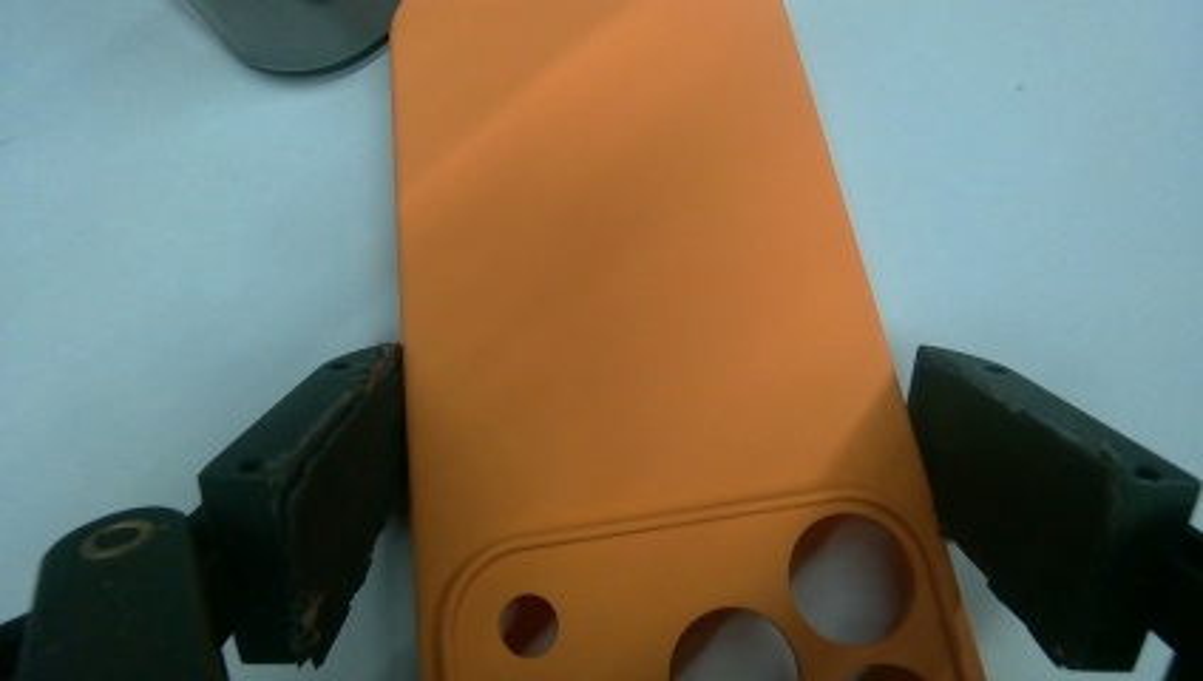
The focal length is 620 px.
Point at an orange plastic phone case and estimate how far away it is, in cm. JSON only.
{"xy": [656, 412], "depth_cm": 8.3}
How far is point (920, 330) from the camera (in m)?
0.111
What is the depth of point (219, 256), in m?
0.116
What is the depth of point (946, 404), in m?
0.080
